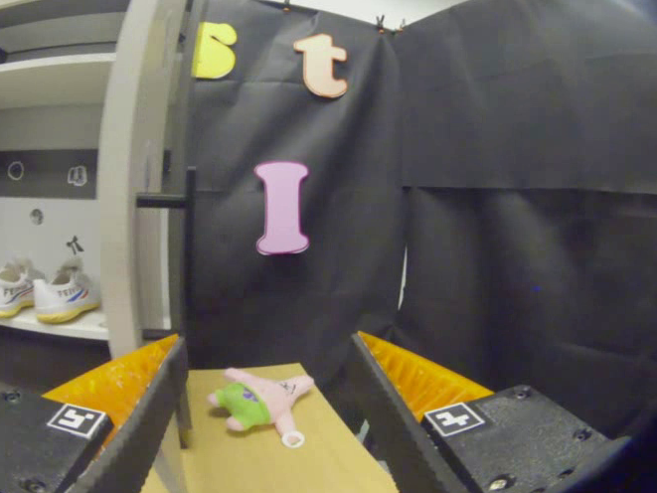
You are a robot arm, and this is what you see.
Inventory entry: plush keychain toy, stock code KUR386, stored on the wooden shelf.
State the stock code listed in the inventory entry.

KUR386

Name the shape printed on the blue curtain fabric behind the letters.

The fabric is black and plain, with no printed shape.

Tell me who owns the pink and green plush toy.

The photo can't show who owns the plush toy.

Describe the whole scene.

A gripper with two orange-padded jaws faces a light wooden surface where a small plush toy lies. Behind it hangs dark fabric with colorful letter cutouts on it. On the left, an open door shows white shelves holding a pair of sneakers.

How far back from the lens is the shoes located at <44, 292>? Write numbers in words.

thirty-three centimetres

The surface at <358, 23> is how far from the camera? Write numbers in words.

ninety-one centimetres

